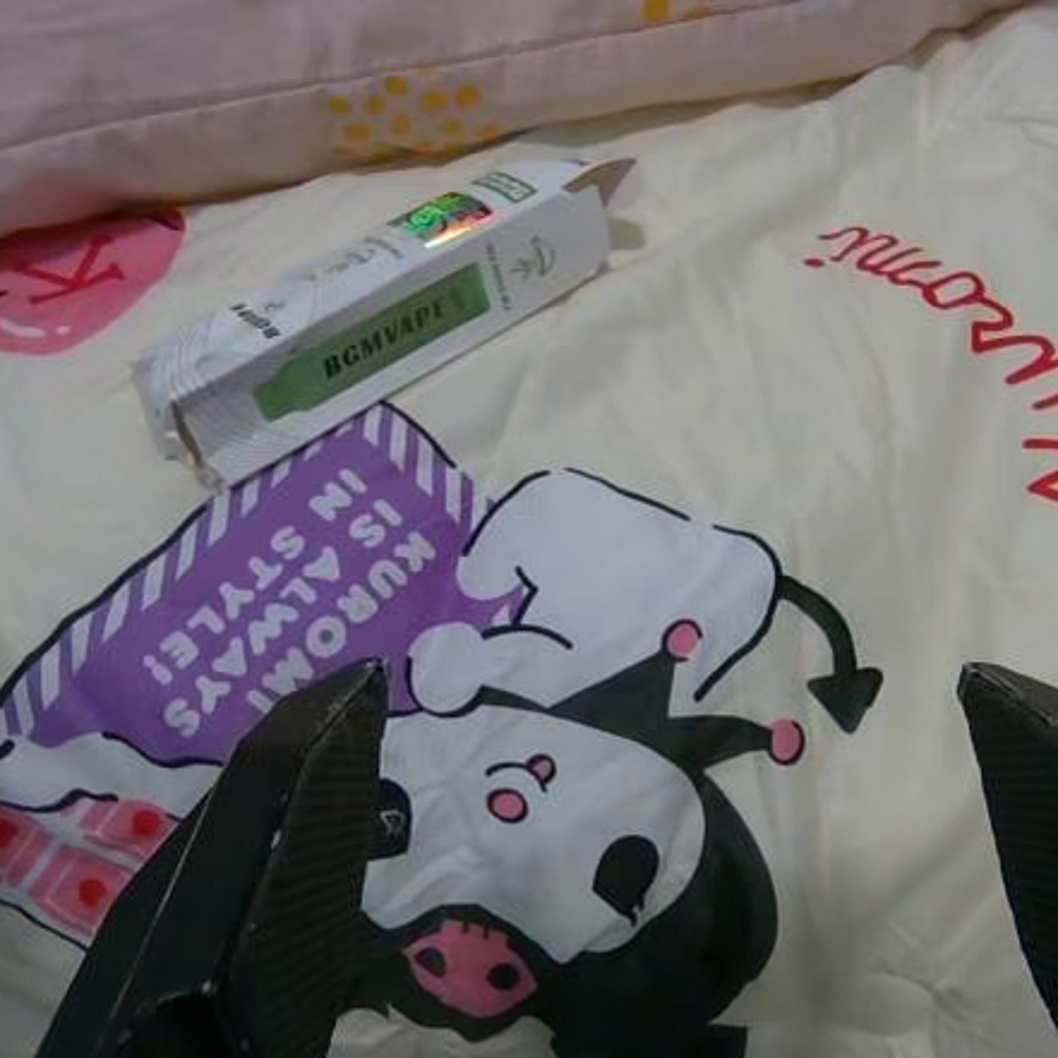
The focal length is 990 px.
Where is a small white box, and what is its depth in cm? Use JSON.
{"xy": [279, 365], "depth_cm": 26.9}
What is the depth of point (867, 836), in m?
0.27
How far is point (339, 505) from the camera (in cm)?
27.3
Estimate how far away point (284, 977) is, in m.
0.08
